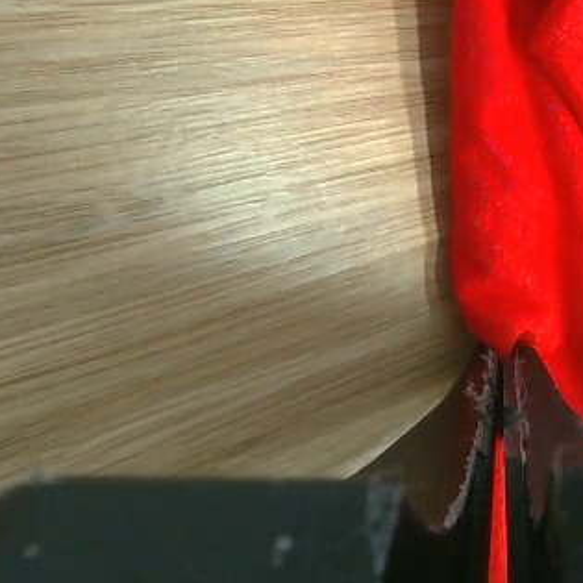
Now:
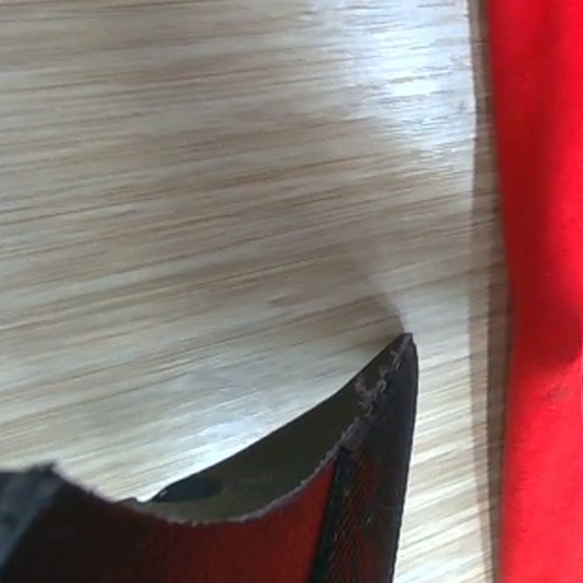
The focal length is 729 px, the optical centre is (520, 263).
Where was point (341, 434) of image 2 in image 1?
on the gripper
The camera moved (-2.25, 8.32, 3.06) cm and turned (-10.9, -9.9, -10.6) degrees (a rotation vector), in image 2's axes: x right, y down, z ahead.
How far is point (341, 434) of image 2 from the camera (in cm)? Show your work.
In image 1: it moves with the camera, so can't triangulate
Depth: about 9.4 cm
